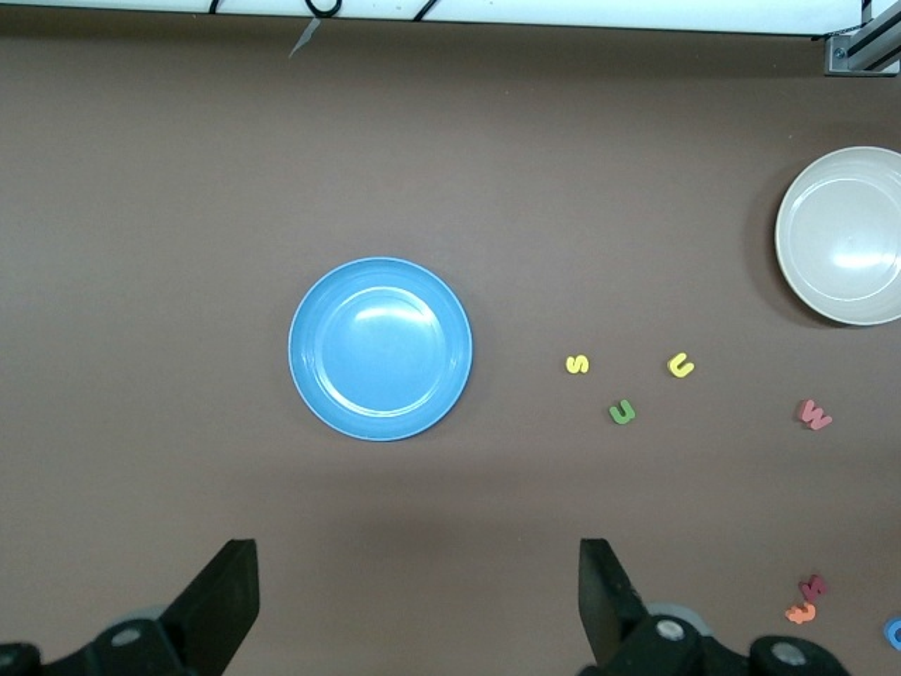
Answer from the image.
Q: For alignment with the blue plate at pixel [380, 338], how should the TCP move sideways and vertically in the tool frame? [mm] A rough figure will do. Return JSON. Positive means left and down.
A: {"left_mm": 72, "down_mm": -30}
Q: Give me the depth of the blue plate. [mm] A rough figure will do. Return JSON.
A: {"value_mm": 603}
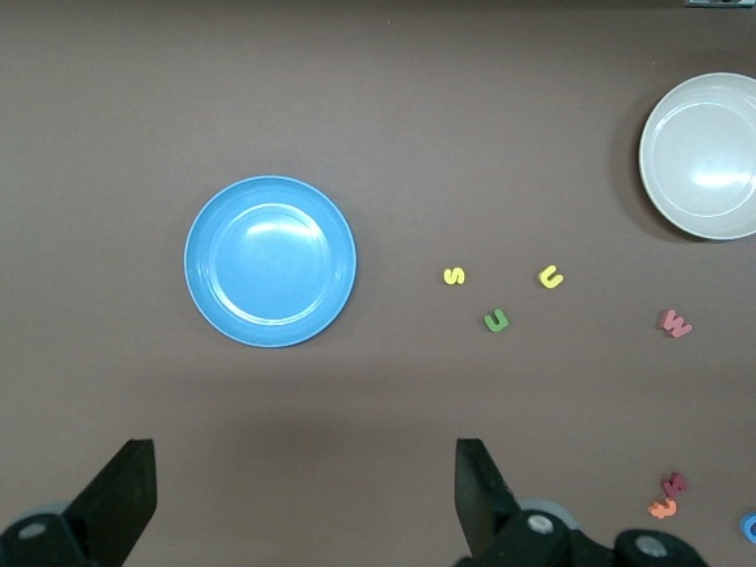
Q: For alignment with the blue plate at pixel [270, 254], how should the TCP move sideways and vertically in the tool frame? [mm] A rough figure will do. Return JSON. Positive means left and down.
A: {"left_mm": 72, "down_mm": -27}
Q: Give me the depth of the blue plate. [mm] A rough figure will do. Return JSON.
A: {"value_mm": 603}
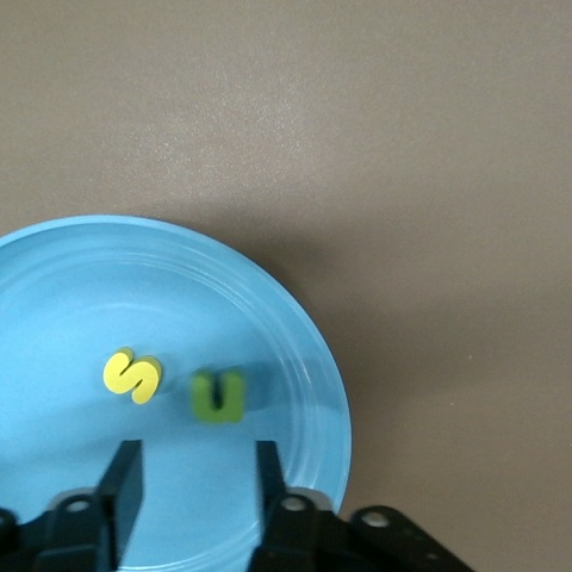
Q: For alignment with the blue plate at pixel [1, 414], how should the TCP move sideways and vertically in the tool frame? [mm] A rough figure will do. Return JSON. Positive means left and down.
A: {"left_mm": 92, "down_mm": -2}
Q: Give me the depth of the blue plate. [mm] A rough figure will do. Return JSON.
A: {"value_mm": 209}
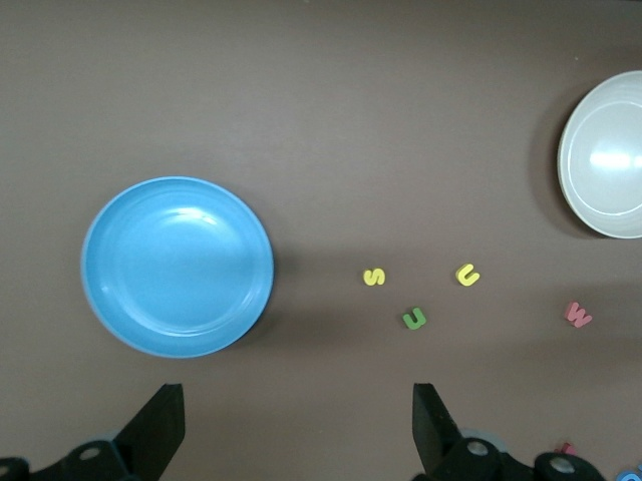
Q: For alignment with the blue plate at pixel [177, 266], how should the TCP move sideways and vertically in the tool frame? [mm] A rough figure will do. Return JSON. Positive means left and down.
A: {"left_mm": 154, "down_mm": -15}
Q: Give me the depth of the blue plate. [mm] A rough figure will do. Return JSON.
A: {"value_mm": 431}
